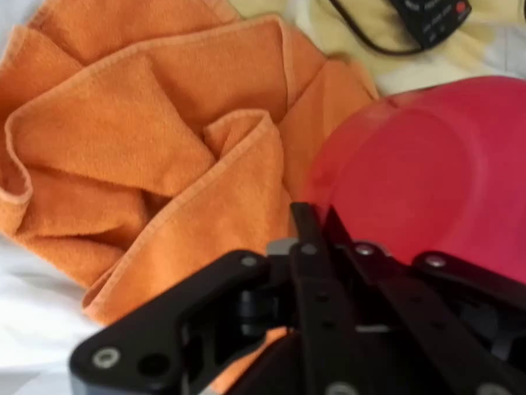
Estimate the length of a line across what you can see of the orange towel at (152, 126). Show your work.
Actual size ≈ 23.8 cm
Edge pixels: (30, 249), (262, 17)
Size in the image = √((262 − 30)² + (249 − 17)²) = 328 px
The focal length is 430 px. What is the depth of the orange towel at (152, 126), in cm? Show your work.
Depth = focal length × actual size ÷ size in the image = 430 × 23.8 ÷ 328 = 31.2 cm
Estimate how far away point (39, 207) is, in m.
0.289
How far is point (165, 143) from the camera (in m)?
0.303
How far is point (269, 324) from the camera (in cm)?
12.5
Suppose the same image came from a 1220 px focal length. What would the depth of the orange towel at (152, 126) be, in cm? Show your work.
Depth = focal length × actual size ÷ size in the image = 1220 × 23.8 ÷ 328 = 88.5 cm
